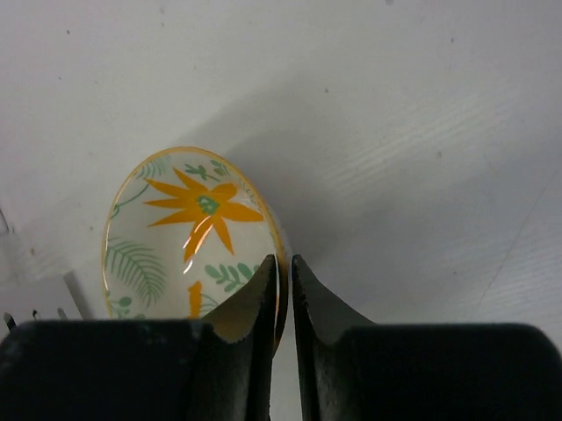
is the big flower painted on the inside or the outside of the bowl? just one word inside
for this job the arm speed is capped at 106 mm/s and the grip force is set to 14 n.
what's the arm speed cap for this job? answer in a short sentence the arm speed is capped at 106 mm/s.
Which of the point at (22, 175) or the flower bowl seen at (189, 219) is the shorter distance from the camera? flower bowl seen at (189, 219)
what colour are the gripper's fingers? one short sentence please the gripper's fingers are black.
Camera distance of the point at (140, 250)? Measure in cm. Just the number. 19.5
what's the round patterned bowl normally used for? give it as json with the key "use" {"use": "holding food"}
